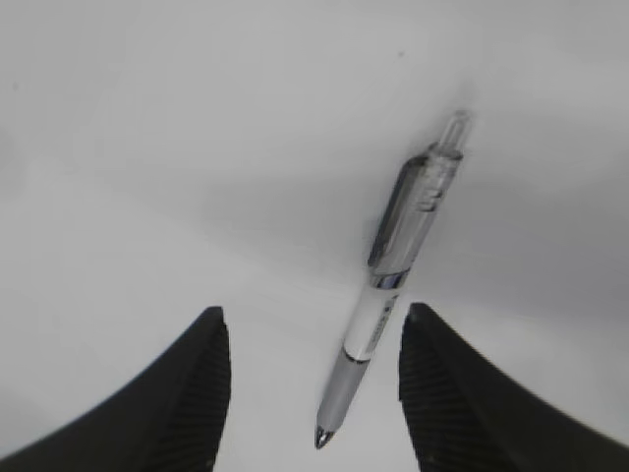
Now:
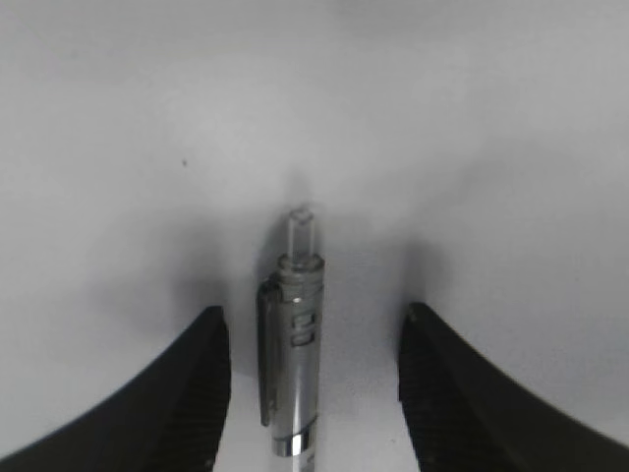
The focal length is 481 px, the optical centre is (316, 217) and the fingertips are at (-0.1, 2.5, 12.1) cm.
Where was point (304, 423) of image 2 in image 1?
[401, 269]
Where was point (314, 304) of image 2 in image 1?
[444, 184]
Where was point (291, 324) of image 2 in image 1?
[422, 193]
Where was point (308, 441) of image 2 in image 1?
[398, 282]
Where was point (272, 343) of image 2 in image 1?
[402, 203]
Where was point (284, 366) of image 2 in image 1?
[404, 223]
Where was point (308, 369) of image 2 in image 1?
[420, 230]
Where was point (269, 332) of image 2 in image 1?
[402, 194]
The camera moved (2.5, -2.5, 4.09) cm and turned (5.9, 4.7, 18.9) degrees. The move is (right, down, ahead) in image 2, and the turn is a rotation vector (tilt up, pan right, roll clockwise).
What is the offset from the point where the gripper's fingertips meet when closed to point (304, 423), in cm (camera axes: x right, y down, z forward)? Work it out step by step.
Match in image 1: (401, 269)
Lens distortion: small
With the camera's turn undone = (401, 269) rotated by (-5.9, -4.7, -18.9) degrees = (383, 294)
Parallax in y = 294 - 423 = -129 px
Pixels from centre = 294 - 217 = 77 px
Depth = (focal length * move down - pixels from centre * move ahead) / parallax = (481 * (-2.5) - 77 * 4.09) / (-129) = (-1202.5 - 314.93) / (-129) = -1517.43 / (-129) = 11.8 cm
Right of the camera = (x - centre x) * depth / focal length = (304 - 316) * 11.8 / 481 = -0.3 cm
Down from the camera = (y - centre y) * depth / focal length = (423 - 217) * 11.8 / 481 = 5.1 cm
From the fingertips = (right, down, depth) - fingertips = (-0.3, 5.1, 11.8) - (-0.1, 2.5, 12.1) = (-0.2, 2.6, -0.3) cm
Between the fingers? no
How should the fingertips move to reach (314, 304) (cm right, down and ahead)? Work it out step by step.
Match in image 1: (444, 184)
Lens distortion: small
With the camera's turn undone = (444, 184) rotated by (-5.9, -4.7, -18.9) degrees = (394, 200)
Parallax in y = 200 - 304 = -104 px
Pixels from centre = 200 - 217 = -17 px
Depth = (focal length * move down - pixels from centre * move ahead) / parallax = (481 * (-2.5) - (-17) * 4.09) / (-104) = (-1202.5 - (-69.53)) / (-104) = -1132.97 / (-104) = 10.9 cm
Right of the camera = (x - centre x) * depth / focal length = (314 - 316) * 10.9 / 481 = 0.0 cm
Down from the camera = (y - centre y) * depth / focal length = (304 - 217) * 10.9 / 481 = 2.0 cm
From the fingertips = (right, down, depth) - fingertips = (0.0, 2.0, 10.9) - (-0.1, 2.5, 12.1) = (0.1, -0.5, -1.2) cm
Between the fingers? maybe
